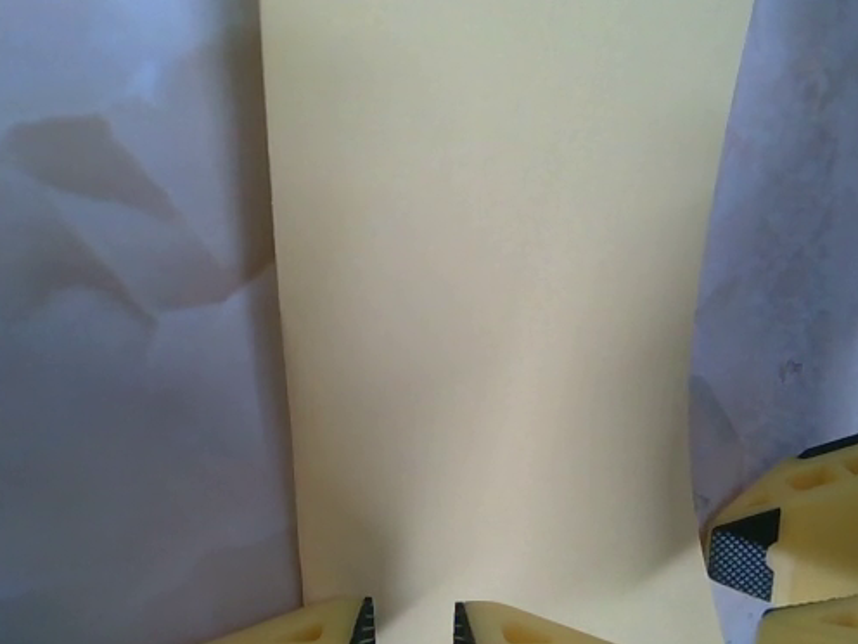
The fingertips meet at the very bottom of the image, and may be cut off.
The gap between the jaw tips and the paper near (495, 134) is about 7.1 cm.
